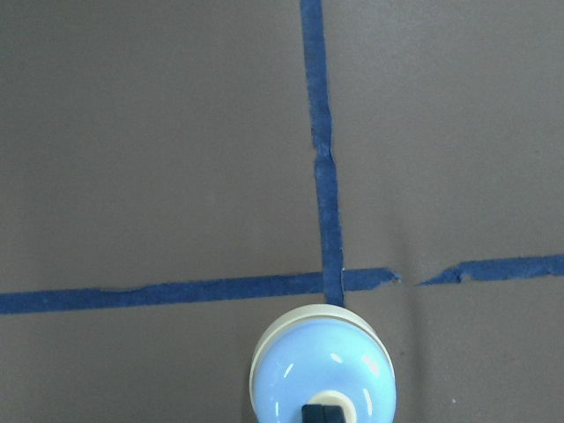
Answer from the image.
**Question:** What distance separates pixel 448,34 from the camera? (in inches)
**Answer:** 7.5

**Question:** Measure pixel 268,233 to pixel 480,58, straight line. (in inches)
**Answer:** 5.1

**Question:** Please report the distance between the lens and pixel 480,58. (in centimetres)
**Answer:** 19.1

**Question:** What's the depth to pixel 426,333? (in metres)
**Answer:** 0.192

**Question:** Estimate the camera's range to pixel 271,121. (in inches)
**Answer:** 7.5

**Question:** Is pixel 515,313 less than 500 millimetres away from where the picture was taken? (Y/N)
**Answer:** Y.

